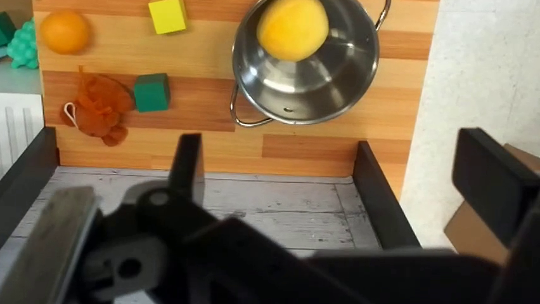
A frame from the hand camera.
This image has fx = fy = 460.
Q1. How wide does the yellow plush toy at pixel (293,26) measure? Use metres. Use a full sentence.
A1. Measured across, the yellow plush toy at pixel (293,26) comes to 0.066 metres.

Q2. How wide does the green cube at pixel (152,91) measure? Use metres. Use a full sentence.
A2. Measured across, the green cube at pixel (152,91) comes to 0.034 metres.

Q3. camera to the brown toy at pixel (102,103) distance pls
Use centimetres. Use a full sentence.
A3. From where the picture was taken, the brown toy at pixel (102,103) is about 45.3 centimetres away.

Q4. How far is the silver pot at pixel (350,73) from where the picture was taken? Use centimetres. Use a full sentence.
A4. Along the camera's viewing axis, the silver pot at pixel (350,73) is 44.6 centimetres out.

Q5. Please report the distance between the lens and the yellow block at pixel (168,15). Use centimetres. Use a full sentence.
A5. The yellow block at pixel (168,15) has a depth from the camera of 42.3 centimetres.

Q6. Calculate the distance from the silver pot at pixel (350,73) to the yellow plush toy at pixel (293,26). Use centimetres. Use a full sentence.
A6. The estimated distance from the yellow plush toy at pixel (293,26) to the silver pot at pixel (350,73) is 7.7 centimetres.

